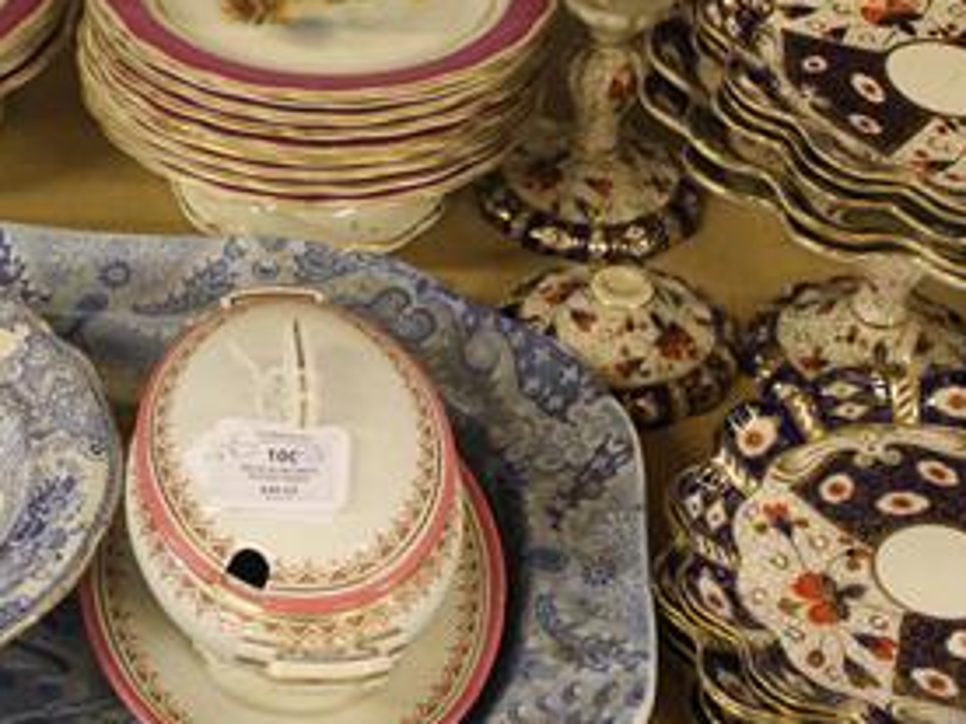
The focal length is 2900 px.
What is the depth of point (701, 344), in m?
1.233
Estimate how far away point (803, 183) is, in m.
1.096
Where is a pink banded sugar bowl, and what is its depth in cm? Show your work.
Location: (295, 498)
Opposite edges: (267, 292), (320, 708)
Span in pixels = sqrt((320 - 267)^2 + (708 - 292)^2) = 419 px
Real span: about 15.0 cm
Depth = focal length * real span / span in pixels = 2900 * 15.0 / 419 = 103.8 cm
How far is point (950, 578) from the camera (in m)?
1.088
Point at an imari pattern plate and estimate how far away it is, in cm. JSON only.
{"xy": [936, 603], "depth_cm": 108.0}
